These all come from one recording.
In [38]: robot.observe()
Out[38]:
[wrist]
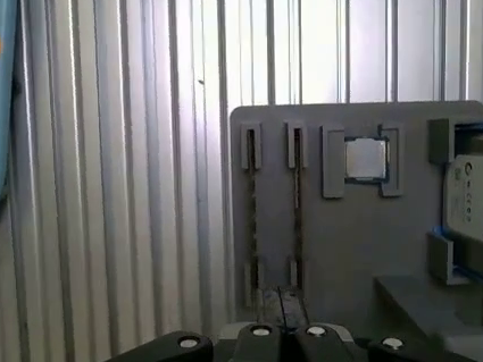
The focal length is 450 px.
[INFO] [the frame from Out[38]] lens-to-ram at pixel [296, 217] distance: 14.3 inches
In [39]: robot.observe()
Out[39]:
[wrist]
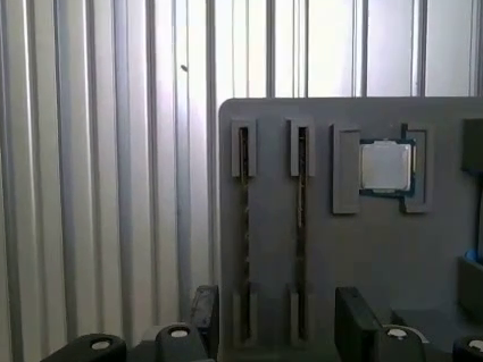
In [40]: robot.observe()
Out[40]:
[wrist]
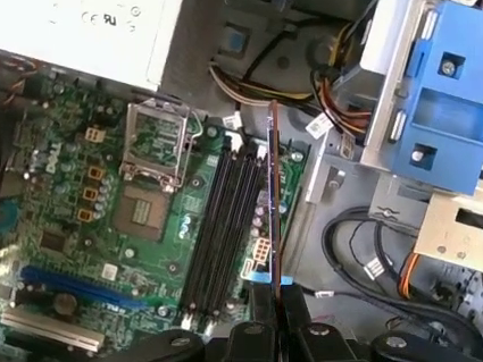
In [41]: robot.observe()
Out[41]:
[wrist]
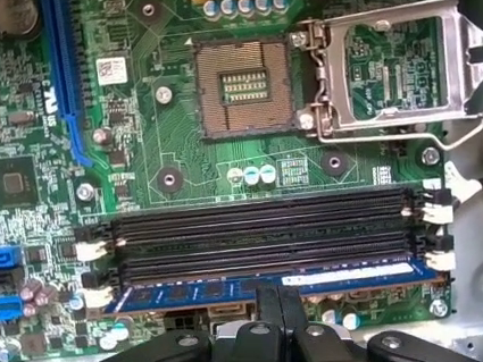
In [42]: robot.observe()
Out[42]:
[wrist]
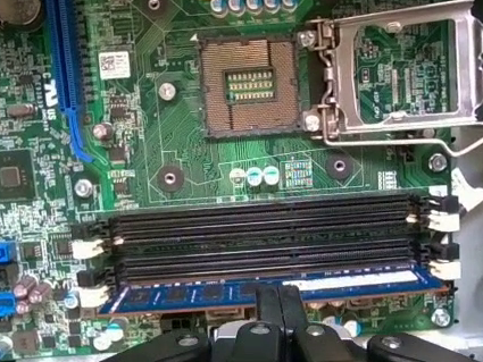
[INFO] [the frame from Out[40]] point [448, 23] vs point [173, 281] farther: point [173, 281]
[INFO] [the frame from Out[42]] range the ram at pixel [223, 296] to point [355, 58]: 4.5 inches
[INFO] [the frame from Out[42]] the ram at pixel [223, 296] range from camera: 7.1 inches
